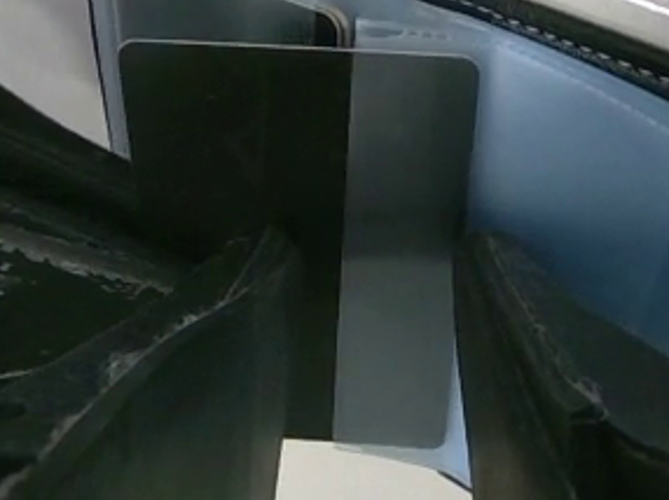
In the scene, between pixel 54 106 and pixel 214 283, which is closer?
pixel 214 283

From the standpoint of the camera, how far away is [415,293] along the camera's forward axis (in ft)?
0.516

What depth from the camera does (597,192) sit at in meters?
0.129

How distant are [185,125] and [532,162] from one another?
5.4cm

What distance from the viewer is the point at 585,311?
0.101 metres

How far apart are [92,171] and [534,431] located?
3.98 inches

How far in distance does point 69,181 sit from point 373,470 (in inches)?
4.03

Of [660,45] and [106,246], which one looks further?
[106,246]

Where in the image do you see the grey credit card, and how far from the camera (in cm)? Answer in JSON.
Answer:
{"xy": [412, 206], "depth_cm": 14.7}

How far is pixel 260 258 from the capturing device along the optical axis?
0.123 m

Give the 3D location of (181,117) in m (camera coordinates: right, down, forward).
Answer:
(-0.024, -0.021, 0.144)

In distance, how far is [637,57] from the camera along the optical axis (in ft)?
0.383

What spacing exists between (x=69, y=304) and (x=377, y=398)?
0.186 ft

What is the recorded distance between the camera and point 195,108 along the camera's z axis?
0.143 metres

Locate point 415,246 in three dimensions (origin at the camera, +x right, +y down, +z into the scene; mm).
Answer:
(13, -1, 152)

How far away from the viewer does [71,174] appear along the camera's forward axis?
15.5cm

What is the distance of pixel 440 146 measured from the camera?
0.463ft

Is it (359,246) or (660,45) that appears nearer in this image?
(660,45)
